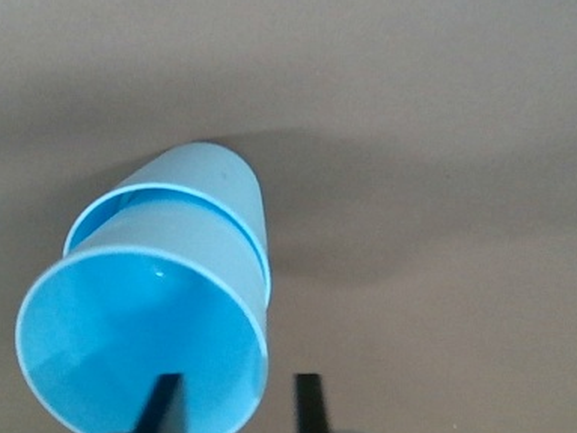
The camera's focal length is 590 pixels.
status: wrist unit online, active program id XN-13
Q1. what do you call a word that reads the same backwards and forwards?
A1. it's called a palindrome.

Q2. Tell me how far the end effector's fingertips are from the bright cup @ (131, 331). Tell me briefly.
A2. 0.078 meters.

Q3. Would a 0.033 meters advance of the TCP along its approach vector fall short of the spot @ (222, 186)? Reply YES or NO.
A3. YES.

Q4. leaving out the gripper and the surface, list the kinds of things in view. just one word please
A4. cups

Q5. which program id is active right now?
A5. the active program id is XN-13.

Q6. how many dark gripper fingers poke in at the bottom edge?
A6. two

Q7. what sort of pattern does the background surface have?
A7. mostly plain, no real pattern

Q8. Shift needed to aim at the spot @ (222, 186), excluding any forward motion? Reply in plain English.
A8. 0.009 meters to the left and 0.054 meters up to line up with the spot @ (222, 186).

